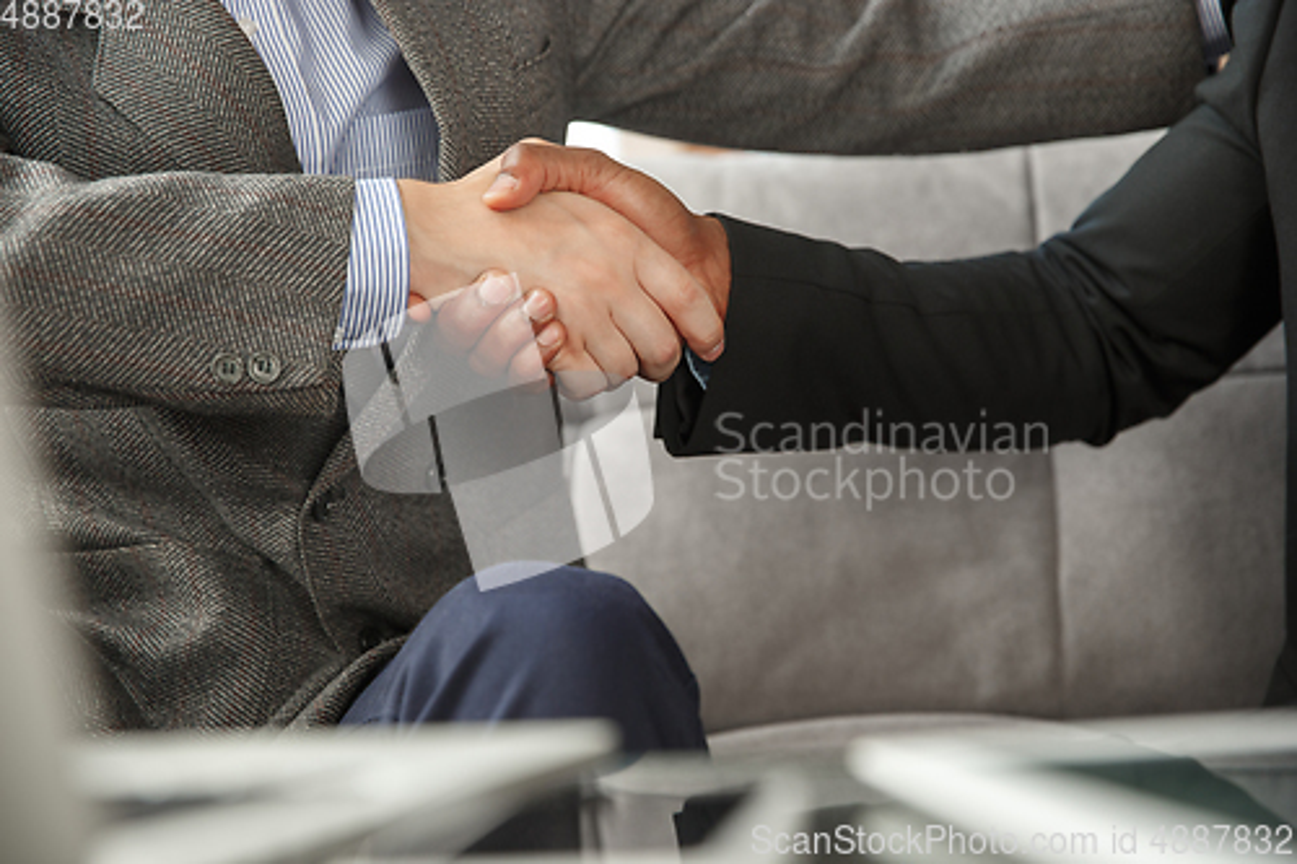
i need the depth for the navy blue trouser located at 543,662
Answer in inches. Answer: about 23.7 in
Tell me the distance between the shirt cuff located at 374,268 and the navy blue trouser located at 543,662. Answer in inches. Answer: about 8.9 in
